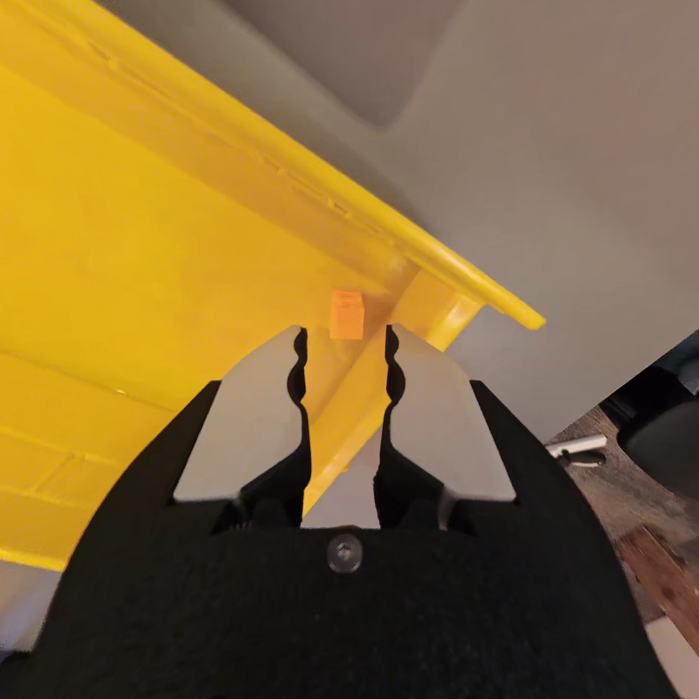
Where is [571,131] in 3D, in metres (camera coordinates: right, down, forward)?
(0.111, -0.109, 0.147)

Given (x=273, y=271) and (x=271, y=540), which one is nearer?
(x=271, y=540)

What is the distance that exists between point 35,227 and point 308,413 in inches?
7.61

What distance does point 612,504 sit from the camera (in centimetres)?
137.0

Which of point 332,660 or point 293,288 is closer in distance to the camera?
point 332,660

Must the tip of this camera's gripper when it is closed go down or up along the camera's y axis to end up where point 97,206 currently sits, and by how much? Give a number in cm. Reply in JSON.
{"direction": "up", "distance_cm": 6.6}

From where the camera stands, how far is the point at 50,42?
124 mm

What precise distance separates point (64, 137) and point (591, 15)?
24.5 cm

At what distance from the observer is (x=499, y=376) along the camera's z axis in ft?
0.721

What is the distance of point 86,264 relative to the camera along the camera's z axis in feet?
0.556

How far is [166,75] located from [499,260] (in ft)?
0.575

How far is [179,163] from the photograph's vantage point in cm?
14.7

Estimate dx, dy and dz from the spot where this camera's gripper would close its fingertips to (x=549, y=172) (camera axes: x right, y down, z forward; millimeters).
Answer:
(107, -84, 12)

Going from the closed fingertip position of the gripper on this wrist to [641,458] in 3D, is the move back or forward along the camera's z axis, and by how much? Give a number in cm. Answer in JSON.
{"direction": "forward", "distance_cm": 11.8}

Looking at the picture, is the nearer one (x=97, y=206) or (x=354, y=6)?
(x=354, y=6)

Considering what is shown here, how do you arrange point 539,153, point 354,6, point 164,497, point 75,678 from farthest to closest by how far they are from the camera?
point 539,153 → point 354,6 → point 164,497 → point 75,678

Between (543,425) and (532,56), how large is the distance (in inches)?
9.41

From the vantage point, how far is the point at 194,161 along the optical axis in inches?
5.79

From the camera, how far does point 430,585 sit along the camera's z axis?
1.78 inches

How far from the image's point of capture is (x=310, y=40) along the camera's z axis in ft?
0.423

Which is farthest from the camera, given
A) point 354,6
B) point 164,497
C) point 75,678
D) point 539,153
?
point 539,153

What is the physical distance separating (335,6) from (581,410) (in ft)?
0.972

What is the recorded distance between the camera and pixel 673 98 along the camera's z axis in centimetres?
14.1

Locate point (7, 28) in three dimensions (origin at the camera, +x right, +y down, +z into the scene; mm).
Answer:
(-142, -134, 122)

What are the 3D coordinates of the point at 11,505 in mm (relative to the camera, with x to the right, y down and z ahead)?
(-167, 77, 145)

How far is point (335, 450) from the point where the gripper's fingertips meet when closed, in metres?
0.083

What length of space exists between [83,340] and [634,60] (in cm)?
33.6
